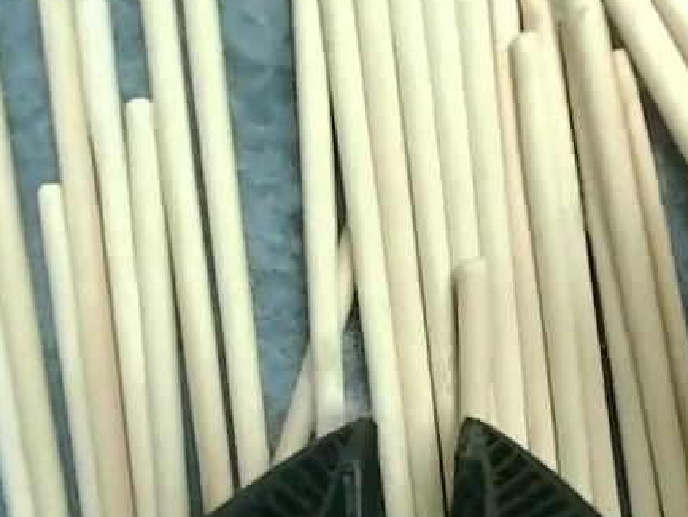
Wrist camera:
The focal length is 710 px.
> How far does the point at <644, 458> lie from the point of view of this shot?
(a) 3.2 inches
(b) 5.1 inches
(b) 5.1 inches
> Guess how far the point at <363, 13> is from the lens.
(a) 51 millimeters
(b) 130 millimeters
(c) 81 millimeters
(b) 130 millimeters
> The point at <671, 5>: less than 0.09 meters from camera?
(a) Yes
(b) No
(b) No
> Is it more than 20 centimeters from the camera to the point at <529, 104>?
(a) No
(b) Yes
(a) No
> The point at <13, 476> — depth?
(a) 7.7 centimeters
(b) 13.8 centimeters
(b) 13.8 centimeters
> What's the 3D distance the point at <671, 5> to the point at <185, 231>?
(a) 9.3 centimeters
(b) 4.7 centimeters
(a) 9.3 centimeters
